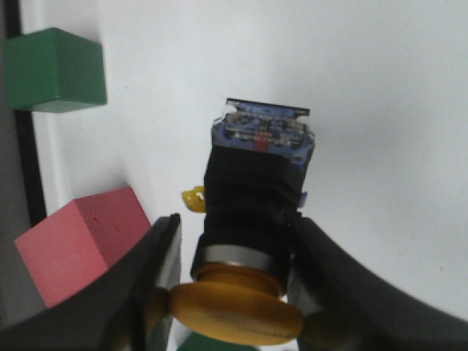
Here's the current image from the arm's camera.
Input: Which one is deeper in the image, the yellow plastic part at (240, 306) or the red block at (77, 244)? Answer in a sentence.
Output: Comparing how far the red block at (77, 244) and the yellow plastic part at (240, 306) are from the camera, the farther is the red block.
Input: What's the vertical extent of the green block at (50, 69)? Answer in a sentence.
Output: As it sits, the green block at (50, 69) is 4.8 centimeters tall.
